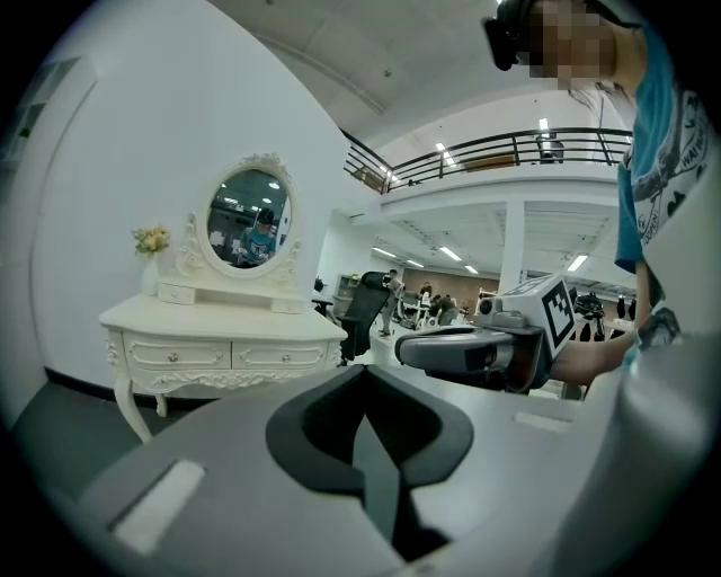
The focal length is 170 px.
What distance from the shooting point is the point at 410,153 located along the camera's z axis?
3179mm

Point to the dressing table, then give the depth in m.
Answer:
[214,337], 0.434 m

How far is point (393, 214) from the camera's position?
3.092 metres

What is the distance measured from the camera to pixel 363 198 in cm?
304.8

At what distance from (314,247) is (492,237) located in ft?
11.926

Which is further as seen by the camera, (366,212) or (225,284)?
(366,212)

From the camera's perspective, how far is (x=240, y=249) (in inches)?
30.60

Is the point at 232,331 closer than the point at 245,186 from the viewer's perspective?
Yes

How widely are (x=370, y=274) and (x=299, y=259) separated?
0.913 meters

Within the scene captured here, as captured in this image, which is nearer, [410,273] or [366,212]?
[366,212]

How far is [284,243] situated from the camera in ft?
2.952

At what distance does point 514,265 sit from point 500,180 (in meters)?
1.113

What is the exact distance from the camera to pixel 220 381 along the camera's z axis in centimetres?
45.2

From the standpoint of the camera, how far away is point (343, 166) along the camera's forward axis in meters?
1.060

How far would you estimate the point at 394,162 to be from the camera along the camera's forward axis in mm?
3416

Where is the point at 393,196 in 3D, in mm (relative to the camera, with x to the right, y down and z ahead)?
(592, -1690, 3019)

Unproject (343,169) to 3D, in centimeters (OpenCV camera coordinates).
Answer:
(-14.1, -81.8, 106.8)

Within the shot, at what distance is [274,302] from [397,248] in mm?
4552
